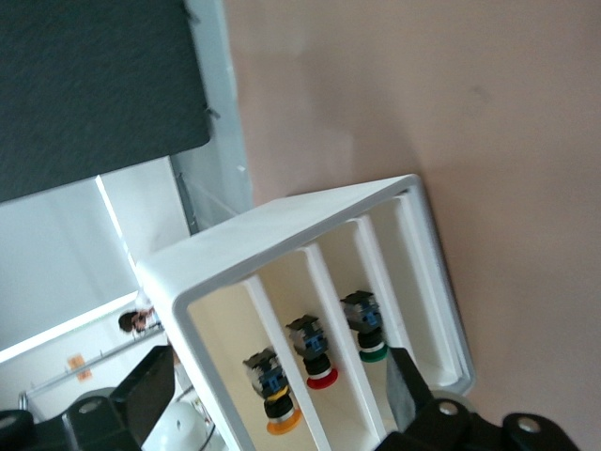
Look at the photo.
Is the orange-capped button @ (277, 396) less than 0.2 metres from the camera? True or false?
False.
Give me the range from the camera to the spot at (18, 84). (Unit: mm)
2113
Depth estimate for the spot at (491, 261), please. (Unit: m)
0.38
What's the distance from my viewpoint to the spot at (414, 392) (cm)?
12
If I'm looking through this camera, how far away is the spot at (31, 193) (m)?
2.37
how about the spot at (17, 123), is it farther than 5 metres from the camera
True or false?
False.
